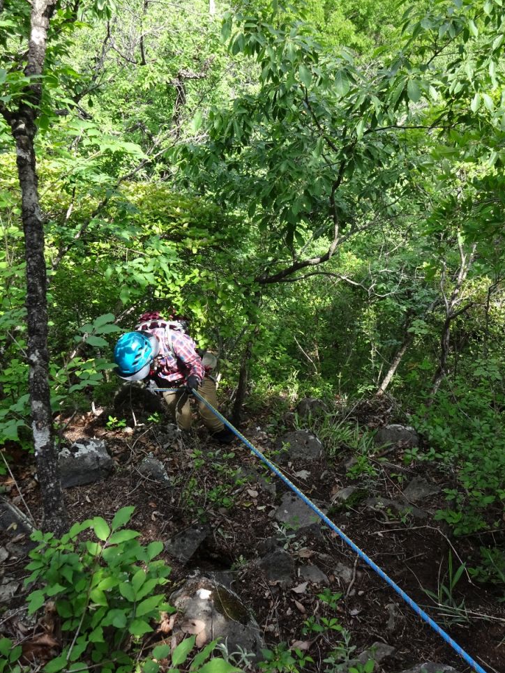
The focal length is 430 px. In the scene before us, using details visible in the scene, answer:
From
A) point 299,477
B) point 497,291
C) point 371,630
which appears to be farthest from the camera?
point 497,291

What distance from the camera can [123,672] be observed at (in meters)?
1.66

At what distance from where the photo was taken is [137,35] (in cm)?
1081

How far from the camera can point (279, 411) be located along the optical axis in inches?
236

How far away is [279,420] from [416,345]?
128 inches

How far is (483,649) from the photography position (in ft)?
8.21

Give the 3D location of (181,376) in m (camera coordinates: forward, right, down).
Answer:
(4.65, -0.77, 0.43)

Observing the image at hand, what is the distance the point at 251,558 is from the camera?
3.28 m

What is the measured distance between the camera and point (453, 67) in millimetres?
2974

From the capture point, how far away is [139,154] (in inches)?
124

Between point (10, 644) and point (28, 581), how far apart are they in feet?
1.40

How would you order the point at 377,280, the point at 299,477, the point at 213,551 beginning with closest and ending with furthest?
the point at 213,551 < the point at 299,477 < the point at 377,280

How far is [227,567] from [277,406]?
3002mm

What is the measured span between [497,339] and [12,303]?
5.44m

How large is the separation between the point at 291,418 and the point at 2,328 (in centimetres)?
354

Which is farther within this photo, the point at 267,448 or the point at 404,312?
the point at 404,312

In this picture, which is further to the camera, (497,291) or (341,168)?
(497,291)

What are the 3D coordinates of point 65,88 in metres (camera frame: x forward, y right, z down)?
(6.31, -2.74, -3.63)

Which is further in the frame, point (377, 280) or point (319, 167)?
point (377, 280)

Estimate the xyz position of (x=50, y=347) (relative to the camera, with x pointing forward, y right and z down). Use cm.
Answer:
(508, -238, 13)

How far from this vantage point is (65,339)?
18.3 ft

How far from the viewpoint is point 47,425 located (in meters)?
2.43

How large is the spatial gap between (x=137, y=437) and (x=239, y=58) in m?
11.7
